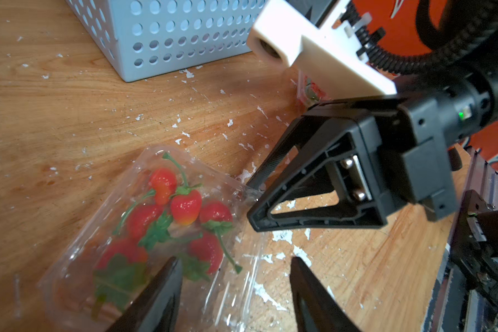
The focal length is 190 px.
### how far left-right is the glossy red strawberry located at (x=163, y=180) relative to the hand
Left by 5.9 centimetres.

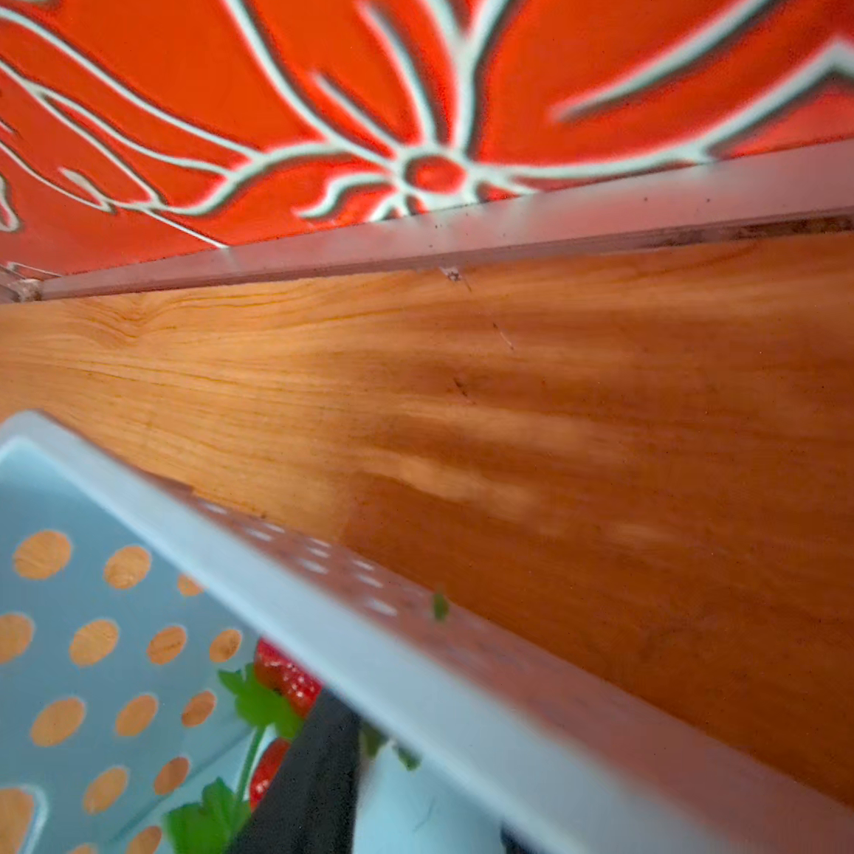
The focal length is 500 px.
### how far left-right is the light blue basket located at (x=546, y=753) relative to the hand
Right by 1.0 centimetres.

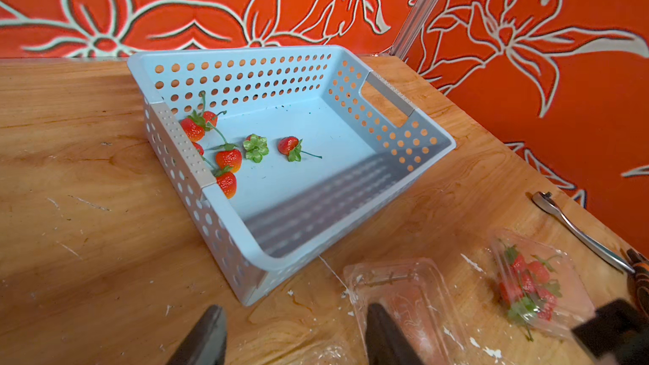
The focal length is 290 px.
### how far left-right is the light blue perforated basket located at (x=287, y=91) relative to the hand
Left by 1.2 centimetres.

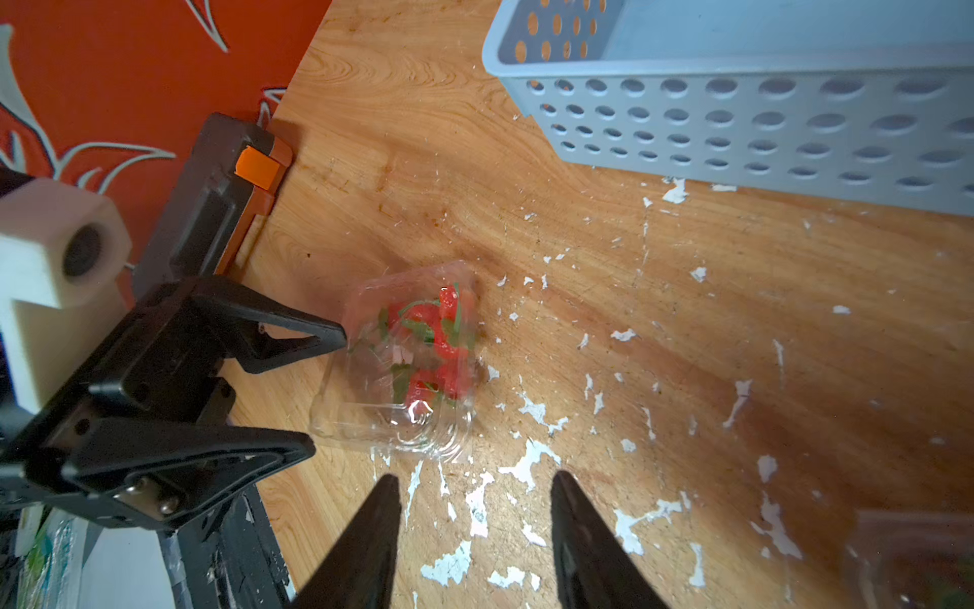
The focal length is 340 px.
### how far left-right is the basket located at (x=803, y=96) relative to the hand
Right by 10.7 centimetres.

